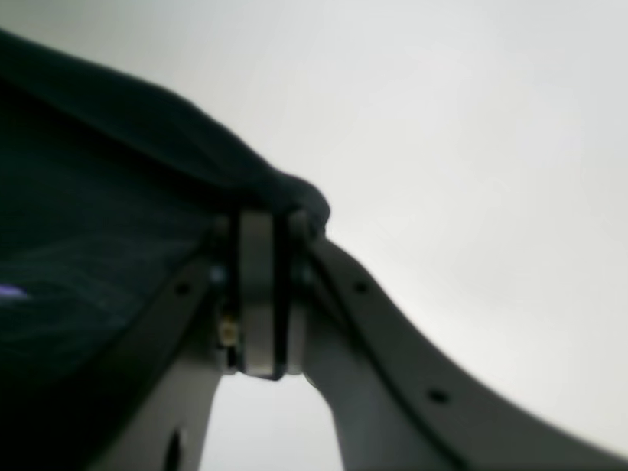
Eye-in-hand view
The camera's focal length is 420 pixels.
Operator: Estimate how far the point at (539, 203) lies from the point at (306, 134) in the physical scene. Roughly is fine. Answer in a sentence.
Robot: The straight-line distance between the point at (306, 134) and the point at (539, 203) is 233 millimetres.
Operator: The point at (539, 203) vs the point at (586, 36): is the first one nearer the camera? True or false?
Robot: false
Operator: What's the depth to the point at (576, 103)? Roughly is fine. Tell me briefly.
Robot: The depth at the point at (576, 103) is 388 millimetres.
